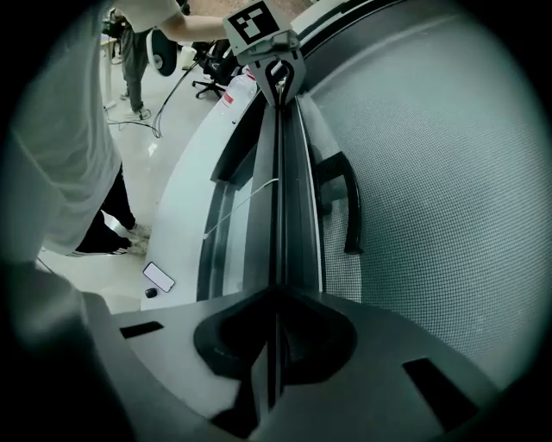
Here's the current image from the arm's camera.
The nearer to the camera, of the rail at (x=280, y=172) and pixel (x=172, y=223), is the rail at (x=280, y=172).
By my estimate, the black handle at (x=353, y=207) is 11.5 cm from the camera.
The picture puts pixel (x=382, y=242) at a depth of 12.0 cm.
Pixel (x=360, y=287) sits 12.7 cm from the camera.
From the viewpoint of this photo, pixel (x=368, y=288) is 12.5 cm away.
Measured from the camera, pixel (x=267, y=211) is 14.0 cm away.
